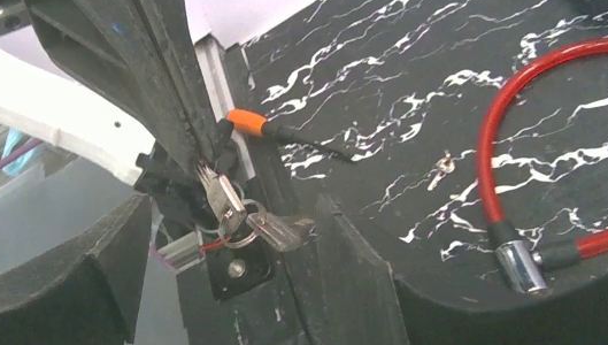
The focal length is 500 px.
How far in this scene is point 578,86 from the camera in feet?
1.531

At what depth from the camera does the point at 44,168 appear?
2.585 feet

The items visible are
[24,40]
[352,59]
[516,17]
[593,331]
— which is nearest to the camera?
[593,331]

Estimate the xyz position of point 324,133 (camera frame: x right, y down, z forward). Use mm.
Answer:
(21, -44, 565)

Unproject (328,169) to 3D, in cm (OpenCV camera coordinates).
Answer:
(2.4, -0.4, 54.0)

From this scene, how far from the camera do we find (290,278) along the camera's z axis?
49.8 centimetres

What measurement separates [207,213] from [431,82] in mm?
270

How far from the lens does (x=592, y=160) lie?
1.416 ft

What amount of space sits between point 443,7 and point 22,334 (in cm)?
59.6

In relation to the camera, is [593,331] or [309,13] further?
[309,13]

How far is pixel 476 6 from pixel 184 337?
1.548 feet

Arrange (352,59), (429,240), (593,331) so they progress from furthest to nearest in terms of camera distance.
(352,59)
(429,240)
(593,331)

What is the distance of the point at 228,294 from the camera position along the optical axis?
0.513 meters

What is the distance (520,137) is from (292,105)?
25.5cm

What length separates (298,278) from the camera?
0.494 meters

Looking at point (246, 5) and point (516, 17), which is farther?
point (246, 5)

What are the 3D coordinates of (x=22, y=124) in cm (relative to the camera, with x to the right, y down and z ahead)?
(-24.9, -4.1, 41.0)

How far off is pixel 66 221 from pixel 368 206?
450 mm

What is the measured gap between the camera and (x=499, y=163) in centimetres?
46.3

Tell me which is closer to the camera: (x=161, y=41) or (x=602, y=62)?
(x=161, y=41)

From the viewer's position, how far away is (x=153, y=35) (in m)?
0.143

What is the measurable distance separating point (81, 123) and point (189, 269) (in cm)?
21.2

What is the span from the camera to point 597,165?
429 mm
